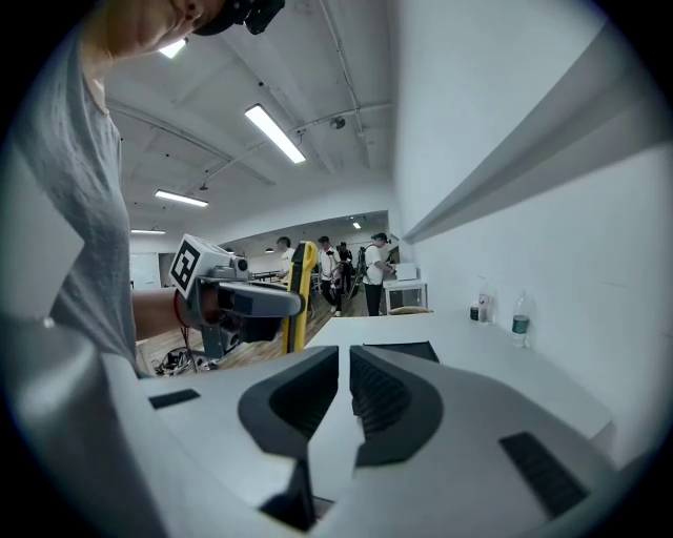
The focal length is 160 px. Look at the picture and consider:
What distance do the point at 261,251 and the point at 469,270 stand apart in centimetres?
515.6

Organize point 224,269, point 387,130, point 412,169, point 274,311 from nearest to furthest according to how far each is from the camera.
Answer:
point 274,311 < point 224,269 < point 412,169 < point 387,130

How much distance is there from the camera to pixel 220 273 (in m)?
0.172

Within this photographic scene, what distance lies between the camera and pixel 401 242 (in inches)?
118.93

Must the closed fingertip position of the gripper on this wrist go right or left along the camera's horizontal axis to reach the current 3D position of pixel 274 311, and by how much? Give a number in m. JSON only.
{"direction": "left", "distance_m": 0.062}

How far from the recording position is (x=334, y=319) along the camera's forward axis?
1.101 meters

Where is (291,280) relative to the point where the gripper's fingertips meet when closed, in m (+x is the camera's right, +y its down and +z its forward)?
(-0.050, -0.038, 0.077)

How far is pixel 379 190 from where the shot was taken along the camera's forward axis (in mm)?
3069

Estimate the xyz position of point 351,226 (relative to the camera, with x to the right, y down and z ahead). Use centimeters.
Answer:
(32.7, -117.5, 443.4)

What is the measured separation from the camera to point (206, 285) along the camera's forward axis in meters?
0.154

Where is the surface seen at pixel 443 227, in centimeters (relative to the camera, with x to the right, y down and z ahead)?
(91.8, -35.9, 125.4)

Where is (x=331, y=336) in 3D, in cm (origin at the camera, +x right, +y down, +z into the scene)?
(-4.7, 38.3, 83.7)

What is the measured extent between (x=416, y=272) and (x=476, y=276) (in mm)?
1719

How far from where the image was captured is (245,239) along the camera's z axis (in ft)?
13.018

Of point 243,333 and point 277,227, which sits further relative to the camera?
point 277,227

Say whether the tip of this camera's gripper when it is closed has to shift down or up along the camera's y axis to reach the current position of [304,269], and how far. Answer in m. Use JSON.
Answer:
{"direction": "up", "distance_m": 0.051}

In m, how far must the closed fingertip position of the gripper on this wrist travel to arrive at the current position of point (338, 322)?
0.994

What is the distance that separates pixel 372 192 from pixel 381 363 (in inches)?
137.15

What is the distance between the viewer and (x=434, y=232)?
1.483 m

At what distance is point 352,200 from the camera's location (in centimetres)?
319.3

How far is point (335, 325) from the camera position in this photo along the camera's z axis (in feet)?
3.273

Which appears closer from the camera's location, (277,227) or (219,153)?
(219,153)

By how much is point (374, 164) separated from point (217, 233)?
4.685 m

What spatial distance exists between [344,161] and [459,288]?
317.7 centimetres

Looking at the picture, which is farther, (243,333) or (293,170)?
(293,170)

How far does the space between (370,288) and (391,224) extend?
54.09 inches

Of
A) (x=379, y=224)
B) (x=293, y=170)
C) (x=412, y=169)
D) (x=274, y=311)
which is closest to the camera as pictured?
(x=274, y=311)
